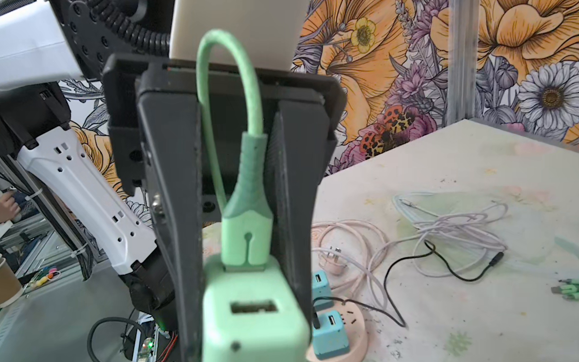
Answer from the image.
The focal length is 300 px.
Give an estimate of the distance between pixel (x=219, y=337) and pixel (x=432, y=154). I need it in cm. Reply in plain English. 73.9 cm or so.
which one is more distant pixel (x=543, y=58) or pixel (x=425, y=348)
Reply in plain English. Pixel (x=543, y=58) is farther.
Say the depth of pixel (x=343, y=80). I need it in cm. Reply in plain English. It's 75.0 cm away.
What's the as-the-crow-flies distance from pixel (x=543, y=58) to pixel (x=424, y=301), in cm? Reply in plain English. 52.8 cm
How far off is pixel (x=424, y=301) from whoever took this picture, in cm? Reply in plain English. The depth is 42.2 cm.
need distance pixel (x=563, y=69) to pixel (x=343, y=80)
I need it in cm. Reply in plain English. Close to 38.1 cm.
